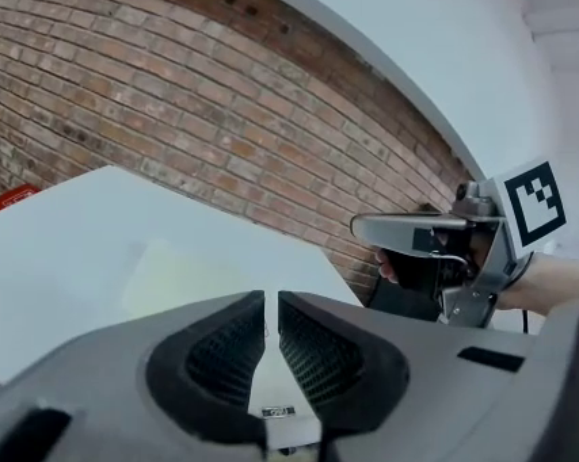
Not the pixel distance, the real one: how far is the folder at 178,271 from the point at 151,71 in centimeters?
56.2
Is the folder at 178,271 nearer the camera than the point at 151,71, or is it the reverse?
folder at 178,271
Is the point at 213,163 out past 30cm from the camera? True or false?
true
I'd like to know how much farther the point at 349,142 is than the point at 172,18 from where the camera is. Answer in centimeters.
33.6
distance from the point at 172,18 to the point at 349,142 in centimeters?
70.6
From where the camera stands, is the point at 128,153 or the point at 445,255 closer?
point at 445,255
